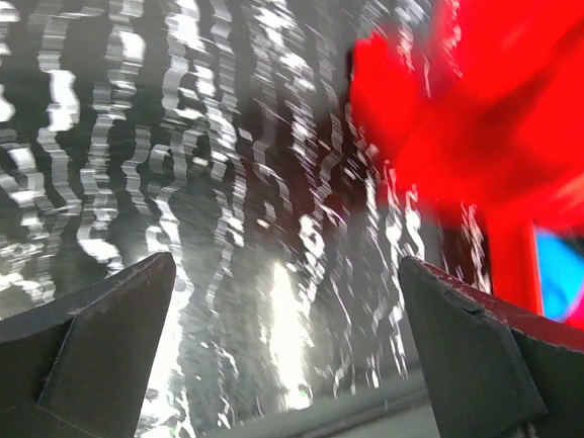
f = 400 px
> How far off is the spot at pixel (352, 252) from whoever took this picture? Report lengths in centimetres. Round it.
It's about 48 centimetres away.
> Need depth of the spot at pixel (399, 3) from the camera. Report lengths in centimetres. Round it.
About 56 centimetres.
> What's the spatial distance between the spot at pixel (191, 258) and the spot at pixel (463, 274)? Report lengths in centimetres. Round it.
Estimated: 41 centimetres.
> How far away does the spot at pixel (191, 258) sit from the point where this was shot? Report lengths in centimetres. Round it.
It's 37 centimetres away.
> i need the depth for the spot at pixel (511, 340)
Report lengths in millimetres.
Approximately 78 millimetres.
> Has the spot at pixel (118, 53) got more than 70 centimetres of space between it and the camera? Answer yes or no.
no
